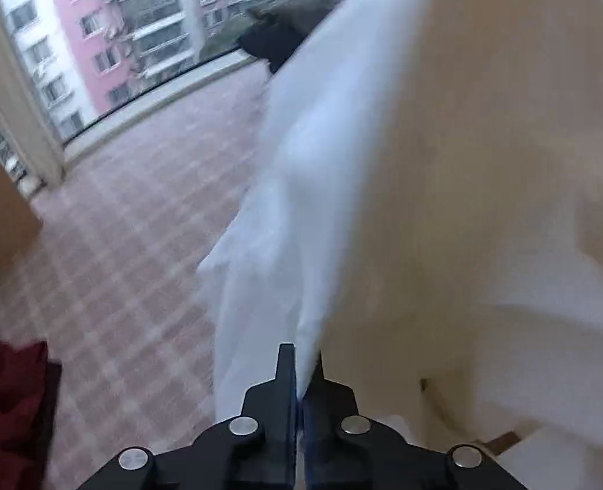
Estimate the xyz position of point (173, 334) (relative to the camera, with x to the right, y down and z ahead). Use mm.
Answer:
(-107, 74, 277)

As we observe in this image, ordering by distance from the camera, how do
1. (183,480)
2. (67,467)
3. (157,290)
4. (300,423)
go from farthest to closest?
(157,290) → (67,467) → (300,423) → (183,480)

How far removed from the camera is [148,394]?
0.24 meters

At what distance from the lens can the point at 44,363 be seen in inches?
9.56

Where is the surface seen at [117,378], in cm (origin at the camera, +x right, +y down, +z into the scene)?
(-15.3, 10.9, 25.2)

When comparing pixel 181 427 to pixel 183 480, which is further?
pixel 181 427

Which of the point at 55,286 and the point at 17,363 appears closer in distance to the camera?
the point at 17,363

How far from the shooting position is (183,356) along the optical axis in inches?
10.37

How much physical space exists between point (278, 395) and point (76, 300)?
31.4cm

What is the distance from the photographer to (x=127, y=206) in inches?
15.35

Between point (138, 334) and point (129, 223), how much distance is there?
0.480ft

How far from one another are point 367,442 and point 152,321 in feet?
0.86

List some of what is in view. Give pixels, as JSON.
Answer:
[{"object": "white garment", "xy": [451, 193]}]

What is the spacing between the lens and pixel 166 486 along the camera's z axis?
5.6cm

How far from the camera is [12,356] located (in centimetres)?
22.4

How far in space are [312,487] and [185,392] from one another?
8.40 inches

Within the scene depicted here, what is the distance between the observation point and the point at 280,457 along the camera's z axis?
0.219 ft

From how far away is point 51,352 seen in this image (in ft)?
0.88
